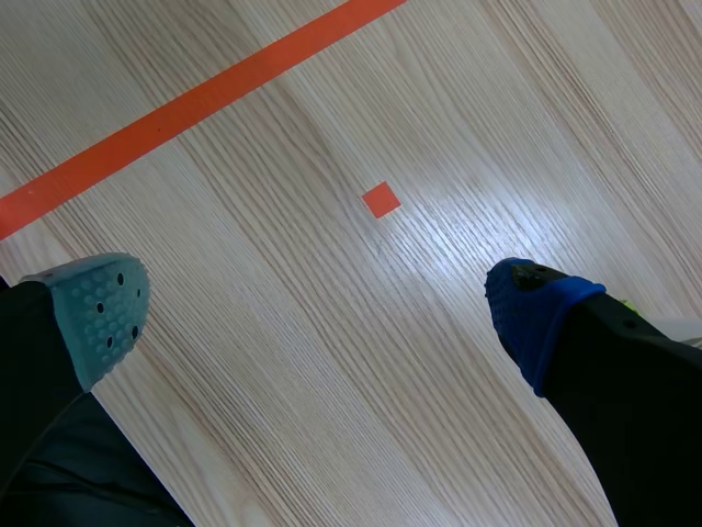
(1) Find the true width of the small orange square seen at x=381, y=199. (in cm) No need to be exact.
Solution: Something like 2 cm.
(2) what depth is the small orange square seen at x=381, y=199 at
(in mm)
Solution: 293 mm, roughly.
